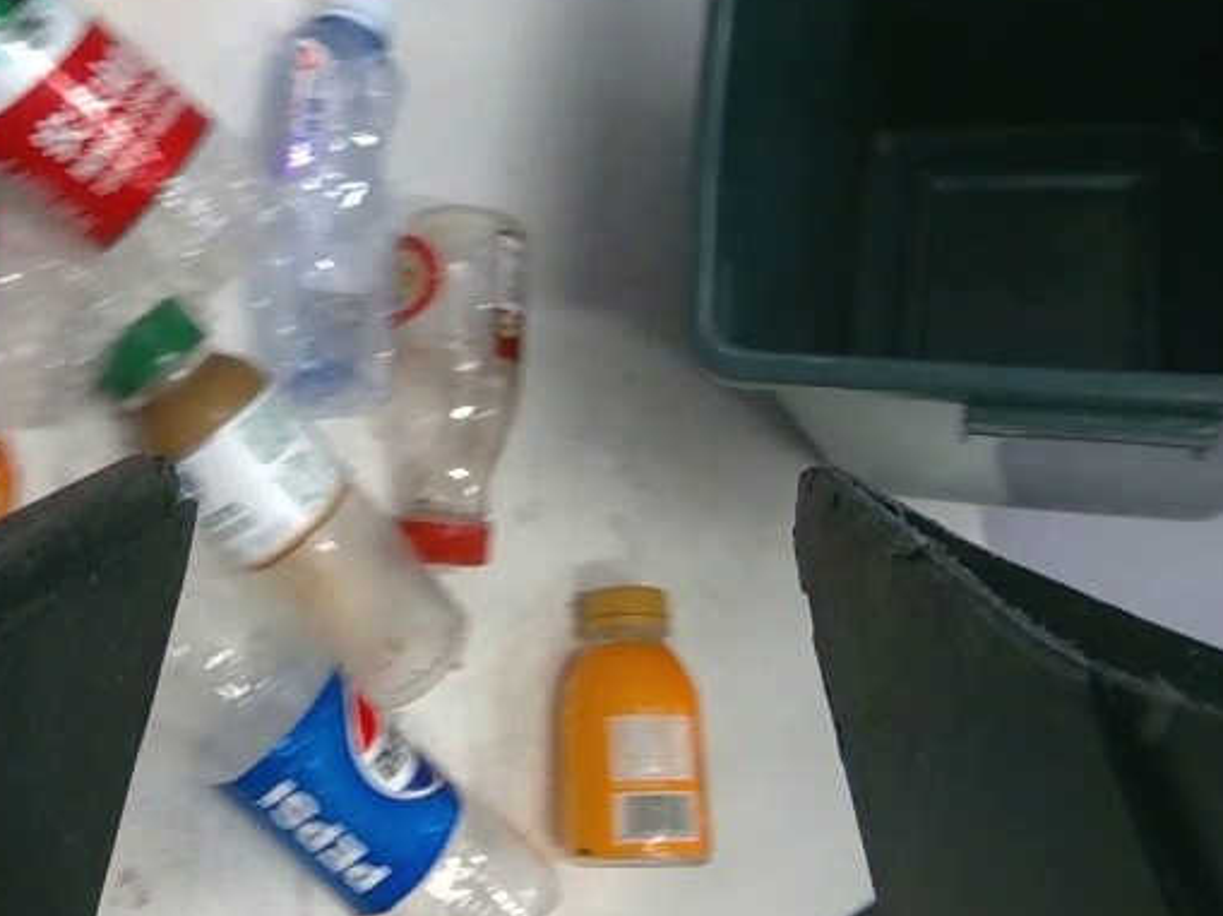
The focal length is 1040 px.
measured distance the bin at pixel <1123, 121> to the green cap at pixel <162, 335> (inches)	22
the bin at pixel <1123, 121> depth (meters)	0.60
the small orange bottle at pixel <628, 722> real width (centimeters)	6
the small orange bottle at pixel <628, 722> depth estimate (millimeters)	443
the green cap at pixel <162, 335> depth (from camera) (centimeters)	35
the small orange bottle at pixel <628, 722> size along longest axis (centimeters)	12
